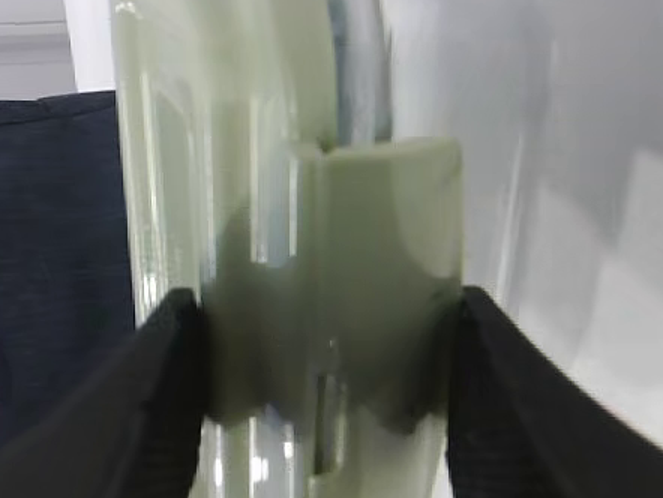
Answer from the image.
Operator: How far off is point (x=60, y=302) from whoever took this picture? Use millimetres. Roughly is fine. Spell it out.
Robot: Three hundred forty-three millimetres
Operator: Which sits closer to the camera, point (x=180, y=219) or point (x=375, y=369), in this frame?
Robot: Point (x=375, y=369)
Operator: How far is point (x=467, y=381) to point (x=645, y=102)? Use millimetres. Roughly is fine. Spell it out.
Robot: Seventy-three millimetres
Operator: How much farther away does point (x=645, y=102) sit than point (x=447, y=194)? Use millimetres. Roughly is fine. Spell it out.
Robot: Forty-four millimetres
Operator: How far off is point (x=60, y=302) from point (x=447, y=194)? Use millimetres. Roughly is fine. Spell it out.
Robot: Two hundred eighty-five millimetres
Operator: Judging from the image, how far is point (x=180, y=219) from point (x=375, y=369)? Use millimetres. Roughly is fine. Spell it out.
Robot: Fifty-two millimetres
Operator: Report the depth value at point (x=417, y=153). Use millimetres. Roughly is fine. Spell it out.
Robot: Ninety-one millimetres
Operator: Estimate depth: point (x=467, y=381). Use millimetres. Roughly is fine. Spell it out.
Robot: One hundred millimetres
